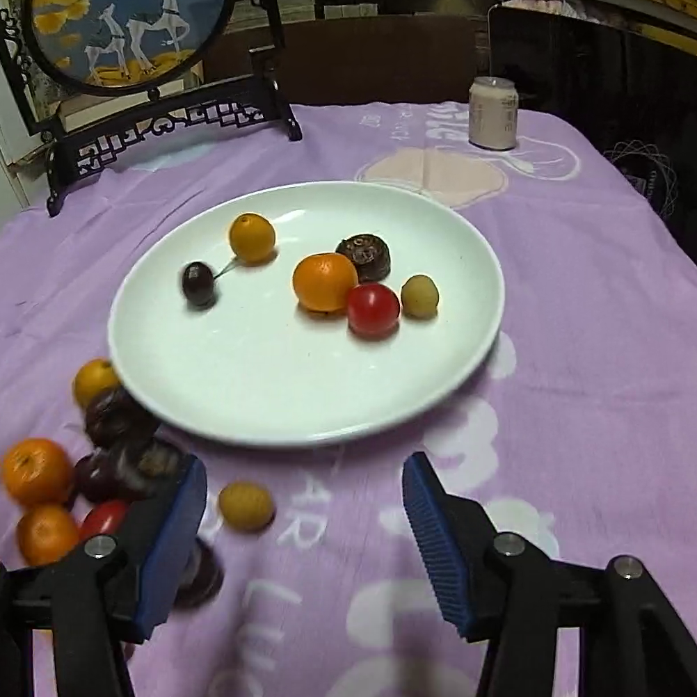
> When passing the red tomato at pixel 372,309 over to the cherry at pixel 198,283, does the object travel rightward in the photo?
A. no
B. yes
A. no
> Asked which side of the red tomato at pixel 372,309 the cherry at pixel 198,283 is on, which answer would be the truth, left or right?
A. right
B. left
B. left
